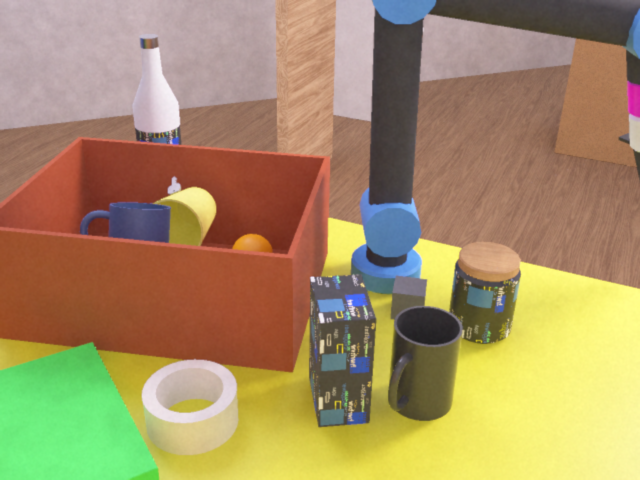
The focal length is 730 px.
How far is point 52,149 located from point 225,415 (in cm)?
277.0

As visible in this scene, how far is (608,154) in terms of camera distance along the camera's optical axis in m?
3.240

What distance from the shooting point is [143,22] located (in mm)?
3495

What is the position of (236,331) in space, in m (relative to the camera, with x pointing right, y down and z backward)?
(-0.104, 0.114, -0.915)

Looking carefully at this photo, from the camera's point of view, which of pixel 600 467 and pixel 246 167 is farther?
pixel 246 167

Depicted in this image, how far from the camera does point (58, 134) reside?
3441 mm

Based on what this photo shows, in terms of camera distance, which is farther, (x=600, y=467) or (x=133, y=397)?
(x=133, y=397)

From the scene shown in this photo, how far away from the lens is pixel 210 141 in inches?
133.72

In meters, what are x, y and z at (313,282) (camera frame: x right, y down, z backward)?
(-0.007, 0.049, -0.841)

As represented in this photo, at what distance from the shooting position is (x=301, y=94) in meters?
2.816

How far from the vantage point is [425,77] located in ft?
13.858

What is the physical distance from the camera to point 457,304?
98.1cm

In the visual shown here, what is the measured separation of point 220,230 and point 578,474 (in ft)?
2.140

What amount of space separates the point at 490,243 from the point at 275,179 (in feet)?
1.126

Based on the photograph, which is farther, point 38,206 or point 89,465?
point 38,206

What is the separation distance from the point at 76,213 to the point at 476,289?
24.81 inches

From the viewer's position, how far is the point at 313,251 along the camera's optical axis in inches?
40.13
